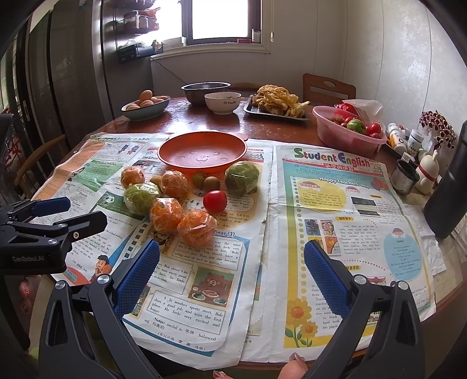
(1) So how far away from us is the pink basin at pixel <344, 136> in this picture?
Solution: 31.2 cm
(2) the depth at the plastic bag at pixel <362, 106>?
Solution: 37.9 cm
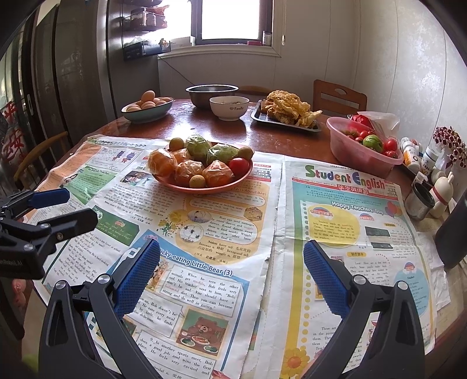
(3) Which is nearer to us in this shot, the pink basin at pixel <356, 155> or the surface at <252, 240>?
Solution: the surface at <252, 240>
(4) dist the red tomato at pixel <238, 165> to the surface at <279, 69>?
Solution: 120.6 cm
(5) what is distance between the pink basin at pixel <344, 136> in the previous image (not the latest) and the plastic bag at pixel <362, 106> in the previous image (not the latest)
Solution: 21.2 cm
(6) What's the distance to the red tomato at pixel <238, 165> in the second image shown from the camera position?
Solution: 25.1 cm
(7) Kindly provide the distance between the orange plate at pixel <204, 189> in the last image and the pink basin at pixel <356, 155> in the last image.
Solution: 29.1 cm
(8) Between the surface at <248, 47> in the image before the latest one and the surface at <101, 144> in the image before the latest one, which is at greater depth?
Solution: the surface at <248, 47> in the image before the latest one
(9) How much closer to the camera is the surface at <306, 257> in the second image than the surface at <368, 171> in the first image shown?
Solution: 19.3 cm
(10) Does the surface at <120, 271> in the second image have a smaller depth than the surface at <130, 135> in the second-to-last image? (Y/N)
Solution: Y
